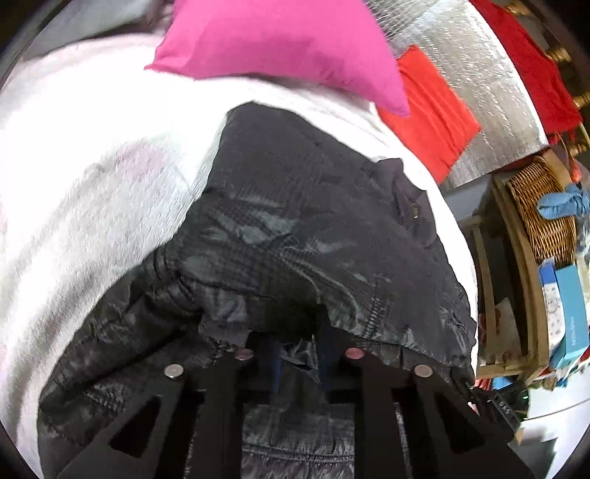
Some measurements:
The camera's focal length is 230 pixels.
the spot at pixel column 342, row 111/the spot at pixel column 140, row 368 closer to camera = the spot at pixel column 140, row 368
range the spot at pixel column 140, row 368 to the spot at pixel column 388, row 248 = 19.7 centimeters
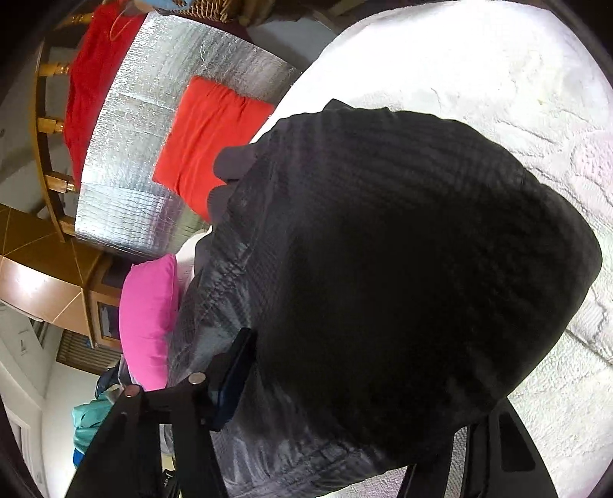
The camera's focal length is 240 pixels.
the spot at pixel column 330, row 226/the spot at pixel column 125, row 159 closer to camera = the spot at pixel column 330, row 226
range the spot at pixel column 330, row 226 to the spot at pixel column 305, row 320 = 4.3 centimeters
